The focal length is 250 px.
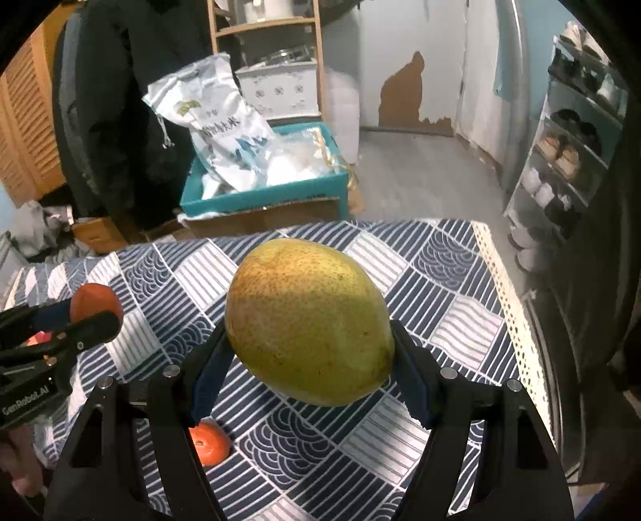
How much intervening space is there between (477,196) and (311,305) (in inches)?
49.66

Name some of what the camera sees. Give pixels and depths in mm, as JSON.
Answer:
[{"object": "mango", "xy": [309, 321], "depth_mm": 87}]

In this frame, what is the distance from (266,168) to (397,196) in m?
0.687

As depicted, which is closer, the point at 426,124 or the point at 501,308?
the point at 501,308

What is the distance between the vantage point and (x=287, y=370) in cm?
8.7

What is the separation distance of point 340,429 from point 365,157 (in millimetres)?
1268

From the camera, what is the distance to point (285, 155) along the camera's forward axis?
0.487m

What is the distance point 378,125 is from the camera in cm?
141.2

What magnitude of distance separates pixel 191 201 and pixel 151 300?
0.273 meters

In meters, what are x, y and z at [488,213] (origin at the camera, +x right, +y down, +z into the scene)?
(0.825, -0.213, 0.908)

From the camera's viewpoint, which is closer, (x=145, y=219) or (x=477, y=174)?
(x=145, y=219)

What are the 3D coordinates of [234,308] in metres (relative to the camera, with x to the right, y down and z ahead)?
(-0.031, 0.020, 0.098)

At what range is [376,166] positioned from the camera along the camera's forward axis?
1152 mm

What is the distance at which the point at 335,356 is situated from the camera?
3.38 inches

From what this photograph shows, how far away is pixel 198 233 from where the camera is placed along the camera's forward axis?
517 millimetres

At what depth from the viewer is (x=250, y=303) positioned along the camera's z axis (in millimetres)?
94

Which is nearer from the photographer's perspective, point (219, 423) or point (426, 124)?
point (219, 423)

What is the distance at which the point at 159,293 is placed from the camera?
0.301m
